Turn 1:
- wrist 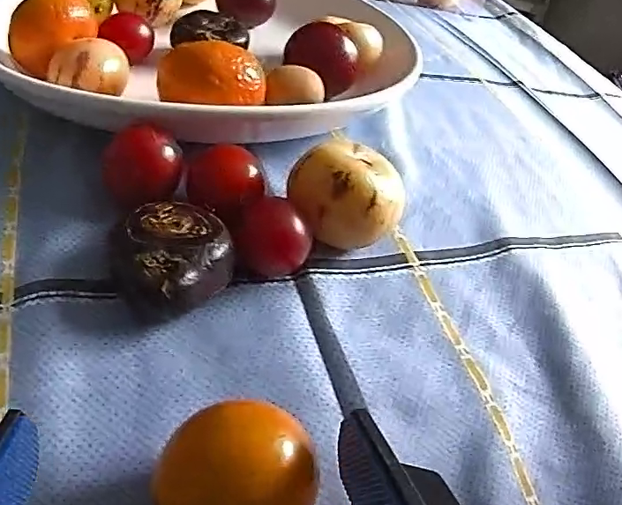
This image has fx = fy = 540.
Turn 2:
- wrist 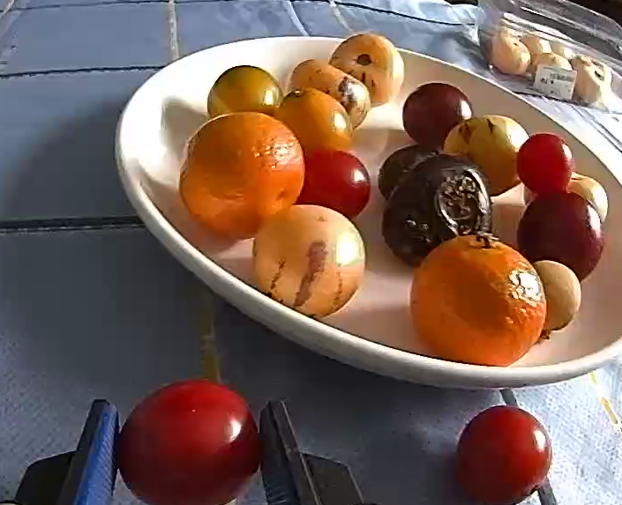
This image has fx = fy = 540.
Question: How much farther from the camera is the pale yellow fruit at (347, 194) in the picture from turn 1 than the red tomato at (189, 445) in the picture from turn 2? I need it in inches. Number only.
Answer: 3.2

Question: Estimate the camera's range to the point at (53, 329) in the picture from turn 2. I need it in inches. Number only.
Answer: 6.8

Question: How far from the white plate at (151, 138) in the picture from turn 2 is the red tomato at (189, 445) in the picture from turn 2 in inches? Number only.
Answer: 6.0

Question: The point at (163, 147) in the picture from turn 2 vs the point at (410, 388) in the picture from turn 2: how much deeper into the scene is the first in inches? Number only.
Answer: 1.6

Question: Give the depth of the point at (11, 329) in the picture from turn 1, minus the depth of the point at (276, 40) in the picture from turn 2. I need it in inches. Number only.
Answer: -6.3

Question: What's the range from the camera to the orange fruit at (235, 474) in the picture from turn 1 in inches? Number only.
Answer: 4.2

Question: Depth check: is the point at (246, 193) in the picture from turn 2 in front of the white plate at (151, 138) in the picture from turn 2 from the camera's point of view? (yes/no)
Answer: Yes.

